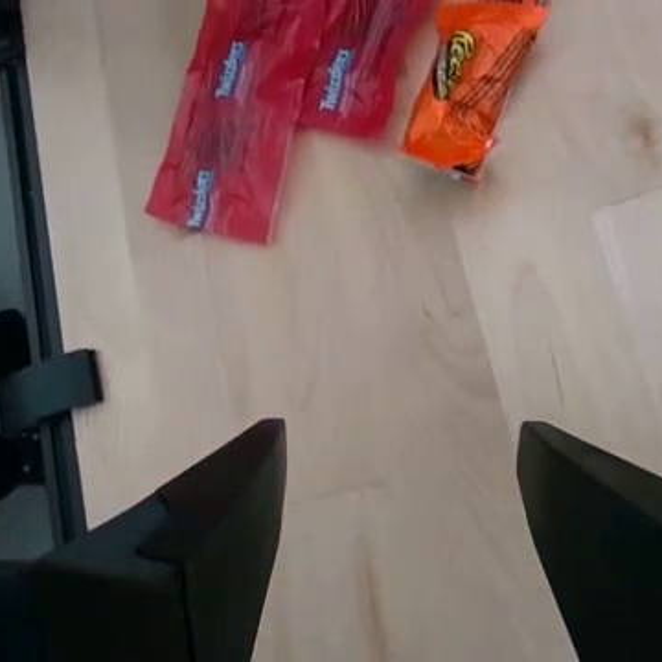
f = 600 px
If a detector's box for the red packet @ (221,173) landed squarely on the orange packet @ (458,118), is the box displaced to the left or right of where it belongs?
right
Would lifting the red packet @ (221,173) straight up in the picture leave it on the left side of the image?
yes
